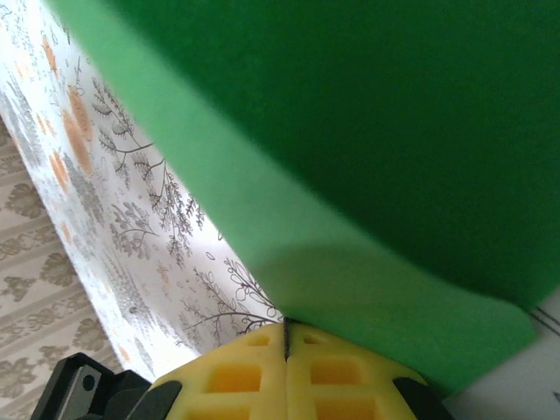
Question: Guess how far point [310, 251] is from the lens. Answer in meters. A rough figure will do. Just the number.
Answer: 0.07

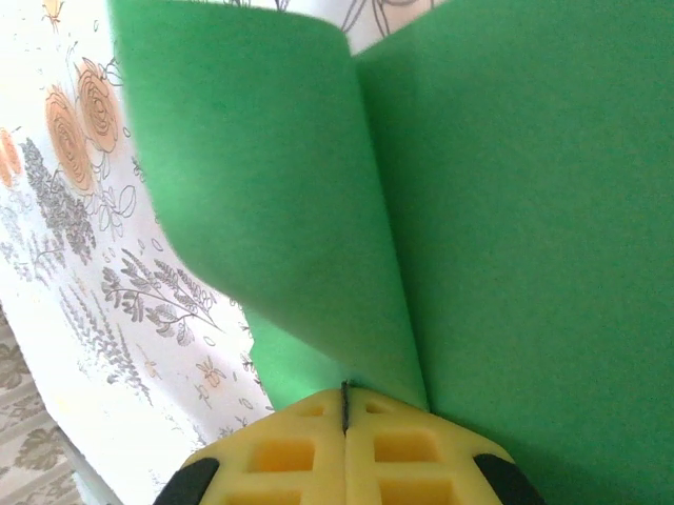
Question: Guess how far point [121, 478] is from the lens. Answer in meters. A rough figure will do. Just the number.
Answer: 0.35

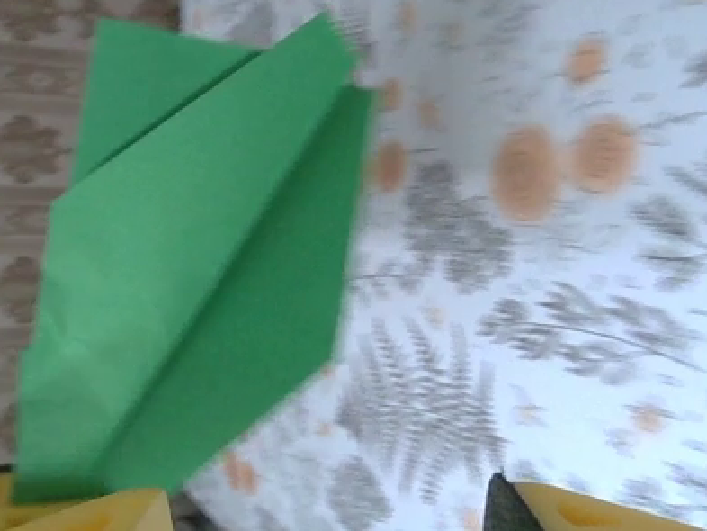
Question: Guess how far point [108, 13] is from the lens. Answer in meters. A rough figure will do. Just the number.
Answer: 0.73

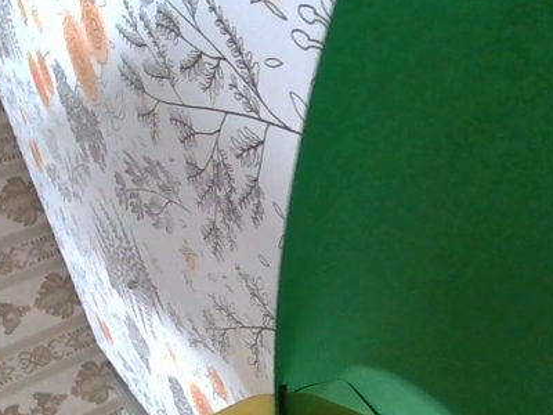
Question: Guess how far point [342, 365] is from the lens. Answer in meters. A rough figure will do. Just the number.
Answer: 0.11

